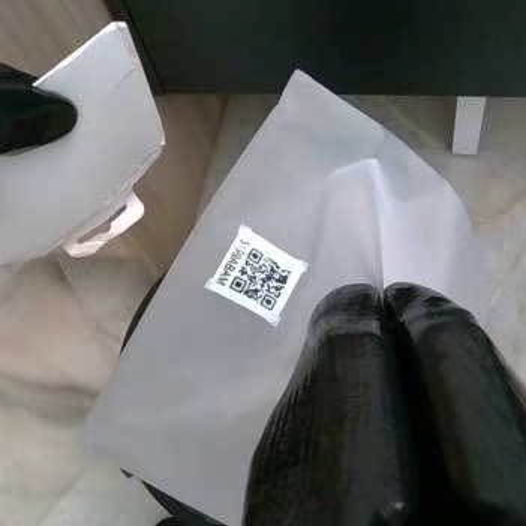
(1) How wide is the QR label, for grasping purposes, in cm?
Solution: ~1.6 centimeters
